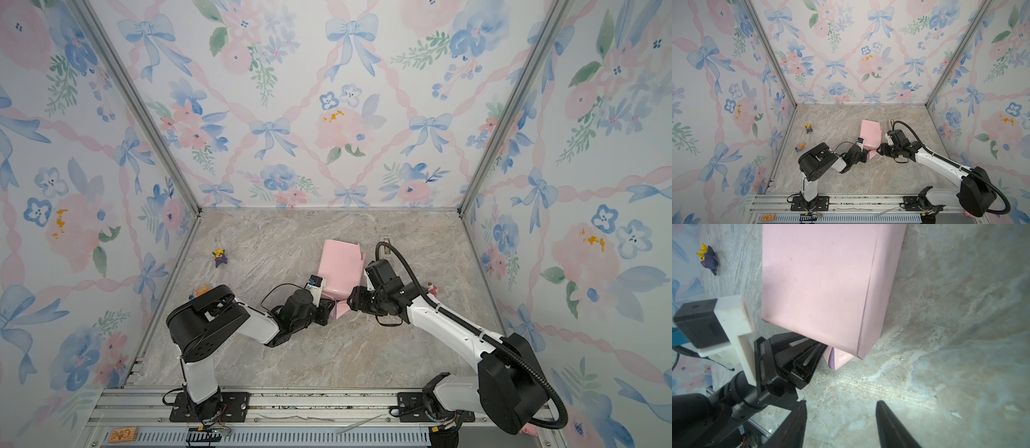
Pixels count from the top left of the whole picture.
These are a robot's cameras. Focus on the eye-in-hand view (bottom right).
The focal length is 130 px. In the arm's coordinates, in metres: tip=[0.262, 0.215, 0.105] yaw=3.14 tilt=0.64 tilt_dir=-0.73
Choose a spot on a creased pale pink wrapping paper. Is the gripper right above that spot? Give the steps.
Creased pale pink wrapping paper: at (819, 282)
Spot straight below the gripper: (876, 371)
Offset right in the picture ≈ -0.039 m
Offset up in the picture ≈ 0.099 m
Picture right, in the arm's axes = (cos(yaw), sin(yaw)) = (cos(3.14), sin(3.14)) = (-1.000, 0.002)
Picture up, in the arm's axes = (-sin(yaw), cos(yaw)) = (-0.002, -1.000)
Move = offset right * picture right + offset up * picture up = -0.039 * (-1.000, 0.002) + 0.099 * (-0.002, -1.000) = (0.039, -0.099) m
Goal = tip + move = (0.262, 0.215) + (0.039, -0.099) = (0.301, 0.116) m
Distance to move = sqrt(0.039^2 + (-0.099)^2) = 0.106 m
Lined up (within 0.02 m)? 0.106 >= 0.02, so no
